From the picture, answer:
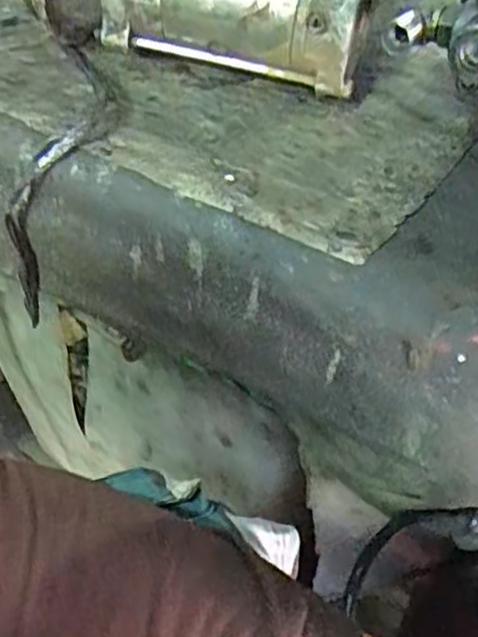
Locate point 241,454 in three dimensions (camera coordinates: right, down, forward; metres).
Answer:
(0.002, 0.111, 0.541)

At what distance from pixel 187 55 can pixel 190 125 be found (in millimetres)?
60

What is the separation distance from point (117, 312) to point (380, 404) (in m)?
0.186

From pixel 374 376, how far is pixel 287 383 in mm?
58

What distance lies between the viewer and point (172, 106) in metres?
0.452

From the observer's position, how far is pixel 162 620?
0.806 ft

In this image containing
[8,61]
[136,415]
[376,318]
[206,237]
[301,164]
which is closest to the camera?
[376,318]

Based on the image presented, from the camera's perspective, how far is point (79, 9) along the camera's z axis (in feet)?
1.523

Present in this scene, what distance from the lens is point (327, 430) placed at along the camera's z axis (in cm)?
37.6

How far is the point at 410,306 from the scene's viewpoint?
32.5 cm

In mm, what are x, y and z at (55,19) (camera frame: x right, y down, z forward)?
(-122, -196, 474)

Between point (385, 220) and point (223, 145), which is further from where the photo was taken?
point (223, 145)

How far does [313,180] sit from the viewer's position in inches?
15.44

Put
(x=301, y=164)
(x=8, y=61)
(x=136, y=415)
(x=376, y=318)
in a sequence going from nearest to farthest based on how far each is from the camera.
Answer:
(x=376, y=318) < (x=301, y=164) < (x=8, y=61) < (x=136, y=415)

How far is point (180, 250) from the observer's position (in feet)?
1.251

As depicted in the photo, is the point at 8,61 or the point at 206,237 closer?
the point at 206,237

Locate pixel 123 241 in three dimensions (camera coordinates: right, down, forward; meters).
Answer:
(-0.067, -0.044, 0.398)

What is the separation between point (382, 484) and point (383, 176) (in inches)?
6.90

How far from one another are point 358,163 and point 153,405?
0.856 ft

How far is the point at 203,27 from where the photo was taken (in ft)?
1.447

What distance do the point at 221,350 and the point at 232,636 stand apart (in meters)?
0.184

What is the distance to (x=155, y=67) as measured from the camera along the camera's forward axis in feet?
1.571

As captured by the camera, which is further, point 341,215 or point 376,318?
point 341,215
